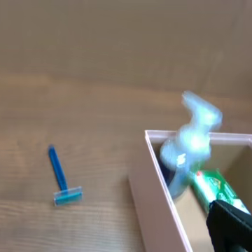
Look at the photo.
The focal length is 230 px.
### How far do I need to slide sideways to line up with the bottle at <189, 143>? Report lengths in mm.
117 to the right

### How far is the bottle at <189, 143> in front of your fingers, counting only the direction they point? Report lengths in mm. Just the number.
183

